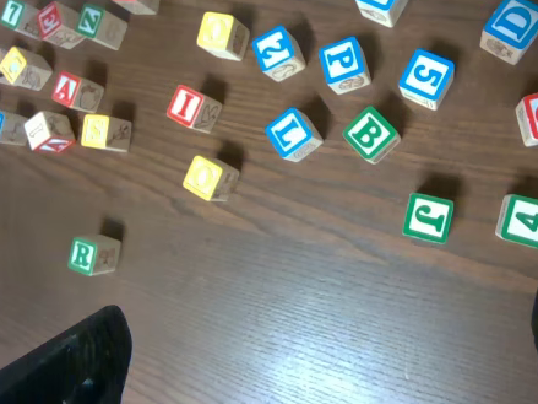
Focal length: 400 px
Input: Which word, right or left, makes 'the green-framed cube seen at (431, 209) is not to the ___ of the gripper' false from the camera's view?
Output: right
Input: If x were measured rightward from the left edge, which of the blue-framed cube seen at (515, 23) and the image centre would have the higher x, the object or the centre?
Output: the object
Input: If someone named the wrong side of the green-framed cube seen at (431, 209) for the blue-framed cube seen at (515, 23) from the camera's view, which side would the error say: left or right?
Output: left
